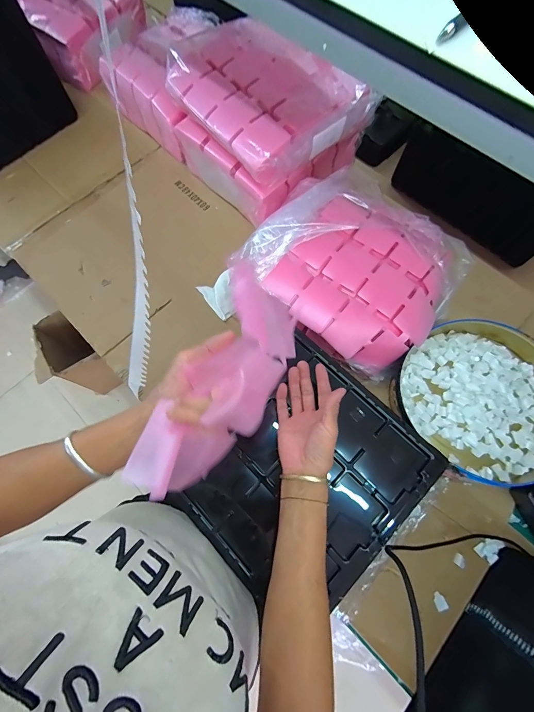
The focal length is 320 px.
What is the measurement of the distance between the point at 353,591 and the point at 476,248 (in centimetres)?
76.7

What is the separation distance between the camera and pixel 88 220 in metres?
0.796

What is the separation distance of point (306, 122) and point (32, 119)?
115.1 cm

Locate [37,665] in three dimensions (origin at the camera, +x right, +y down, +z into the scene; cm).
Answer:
(-12.7, 17.1, 17.4)

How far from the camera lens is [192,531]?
17.96 inches

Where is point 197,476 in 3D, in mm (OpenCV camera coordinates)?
(-82, 142, 372)

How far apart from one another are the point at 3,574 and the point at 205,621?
14.9 centimetres

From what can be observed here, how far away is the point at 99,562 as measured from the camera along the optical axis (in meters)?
0.240

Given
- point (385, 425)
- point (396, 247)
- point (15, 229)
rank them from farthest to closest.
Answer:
point (15, 229), point (396, 247), point (385, 425)

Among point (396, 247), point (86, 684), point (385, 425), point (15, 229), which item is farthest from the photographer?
point (15, 229)

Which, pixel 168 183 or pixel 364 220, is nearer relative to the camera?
pixel 364 220

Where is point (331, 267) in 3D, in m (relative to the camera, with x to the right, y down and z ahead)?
(0.123, -0.169, 0.601)

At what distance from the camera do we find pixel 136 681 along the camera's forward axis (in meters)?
0.196

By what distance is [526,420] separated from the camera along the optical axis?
1.944 feet

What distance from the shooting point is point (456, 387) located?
24.04 inches

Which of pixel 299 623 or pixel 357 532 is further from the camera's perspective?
pixel 357 532

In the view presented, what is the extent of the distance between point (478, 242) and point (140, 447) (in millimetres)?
830

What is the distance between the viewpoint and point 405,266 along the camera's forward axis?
598mm

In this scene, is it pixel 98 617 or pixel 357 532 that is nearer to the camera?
pixel 98 617

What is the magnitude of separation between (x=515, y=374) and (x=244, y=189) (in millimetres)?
669

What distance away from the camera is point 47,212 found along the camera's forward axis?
78.6 cm

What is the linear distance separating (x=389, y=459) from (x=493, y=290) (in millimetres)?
476

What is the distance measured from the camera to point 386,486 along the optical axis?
48.2 centimetres
